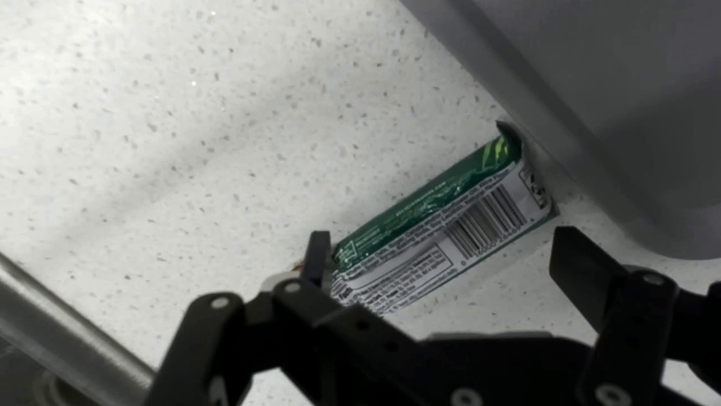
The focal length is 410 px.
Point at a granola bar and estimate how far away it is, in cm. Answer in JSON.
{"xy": [434, 231], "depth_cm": 18.1}
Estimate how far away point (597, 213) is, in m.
0.205
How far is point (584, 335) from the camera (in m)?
0.239
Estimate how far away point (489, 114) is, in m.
0.182
